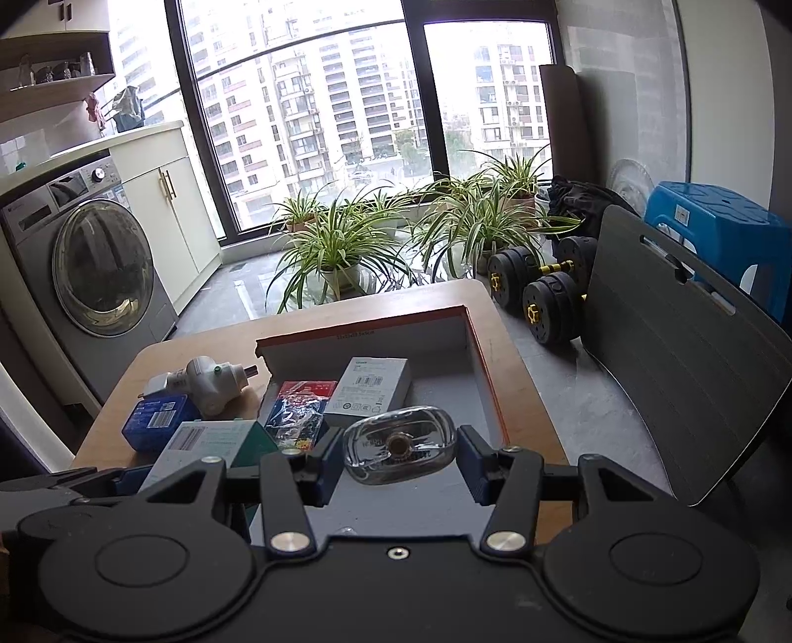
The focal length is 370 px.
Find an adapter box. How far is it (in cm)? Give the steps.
Pixel: (372, 387)
Opposite edges: (333, 392), (406, 393)
Size in pixels = sqrt((406 - 333)**2 + (393 - 392)**2) = 73 px
Real size ~ 6.5 cm
Distance = focal length * real size / size in pixels = 370 * 6.5 / 73 = 32.9 cm
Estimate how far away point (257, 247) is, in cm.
189.2
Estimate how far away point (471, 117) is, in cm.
156.4
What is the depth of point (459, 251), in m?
1.235
